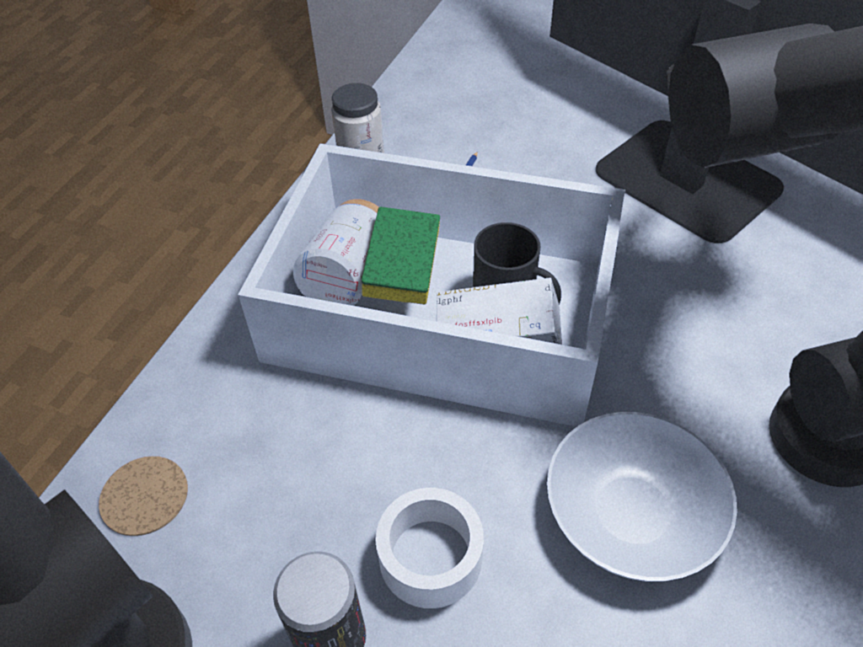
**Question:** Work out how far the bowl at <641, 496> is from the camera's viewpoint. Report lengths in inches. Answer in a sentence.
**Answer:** It's roughly 32.3 in from the lens.

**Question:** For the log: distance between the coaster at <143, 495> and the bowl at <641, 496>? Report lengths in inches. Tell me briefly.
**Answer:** ~20.2 in

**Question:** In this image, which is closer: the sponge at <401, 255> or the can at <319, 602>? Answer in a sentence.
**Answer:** The can is the nearer one.

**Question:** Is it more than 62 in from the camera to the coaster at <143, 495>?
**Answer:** Nope

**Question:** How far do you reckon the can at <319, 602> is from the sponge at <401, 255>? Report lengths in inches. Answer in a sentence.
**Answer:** The distance is about 15.6 in.

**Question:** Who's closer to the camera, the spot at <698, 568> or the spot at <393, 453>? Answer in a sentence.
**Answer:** I'd say the spot at <698, 568>.

